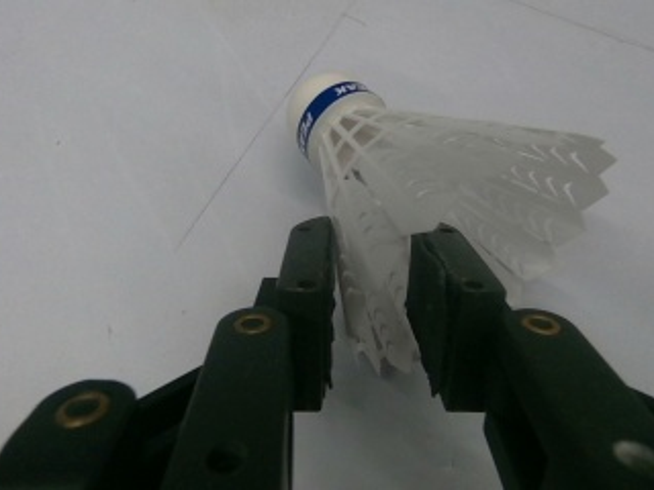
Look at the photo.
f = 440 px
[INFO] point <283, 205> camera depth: 5 in
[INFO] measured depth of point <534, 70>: 6 in
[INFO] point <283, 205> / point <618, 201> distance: 4 in
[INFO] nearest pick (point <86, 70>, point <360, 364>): point <360, 364>
